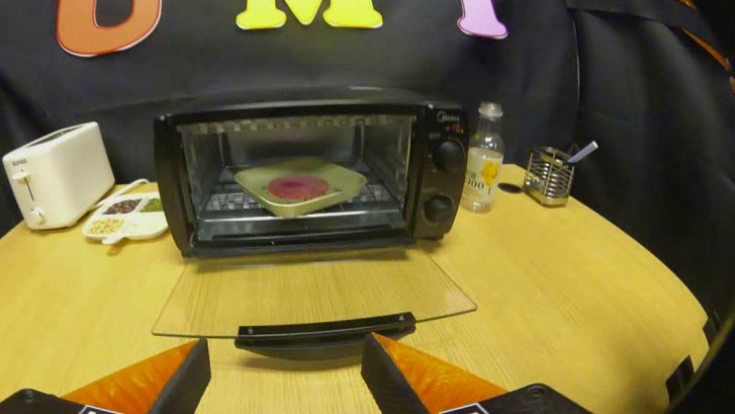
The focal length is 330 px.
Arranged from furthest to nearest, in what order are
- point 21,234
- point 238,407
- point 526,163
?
point 526,163
point 21,234
point 238,407

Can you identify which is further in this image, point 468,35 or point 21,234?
point 468,35

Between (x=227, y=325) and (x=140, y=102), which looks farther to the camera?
(x=140, y=102)

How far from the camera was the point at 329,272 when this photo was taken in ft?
1.183

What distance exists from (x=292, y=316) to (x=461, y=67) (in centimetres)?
79.5

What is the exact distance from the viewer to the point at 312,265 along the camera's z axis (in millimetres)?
371

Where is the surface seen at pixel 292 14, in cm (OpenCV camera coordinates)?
(-13.9, -49.4, 59.6)

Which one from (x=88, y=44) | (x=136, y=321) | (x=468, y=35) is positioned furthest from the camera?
(x=468, y=35)

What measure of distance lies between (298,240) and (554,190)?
19.49 inches

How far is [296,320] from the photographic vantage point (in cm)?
28.8

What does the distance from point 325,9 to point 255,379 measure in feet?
2.576

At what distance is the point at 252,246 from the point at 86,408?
1.024 feet

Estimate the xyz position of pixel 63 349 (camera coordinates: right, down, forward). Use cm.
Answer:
(-28.0, 16.5, 17.6)

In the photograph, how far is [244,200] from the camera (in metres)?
0.399

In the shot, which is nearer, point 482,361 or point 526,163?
point 482,361

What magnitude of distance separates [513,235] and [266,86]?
59.5 cm

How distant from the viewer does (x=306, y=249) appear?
370 millimetres

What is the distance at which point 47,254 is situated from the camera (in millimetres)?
290

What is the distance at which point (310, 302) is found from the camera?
0.313 metres

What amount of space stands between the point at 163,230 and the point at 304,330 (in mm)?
306

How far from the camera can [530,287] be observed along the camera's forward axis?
1.168 ft

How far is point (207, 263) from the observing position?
1.149ft

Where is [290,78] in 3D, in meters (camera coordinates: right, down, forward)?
(-0.159, -0.329, 0.658)
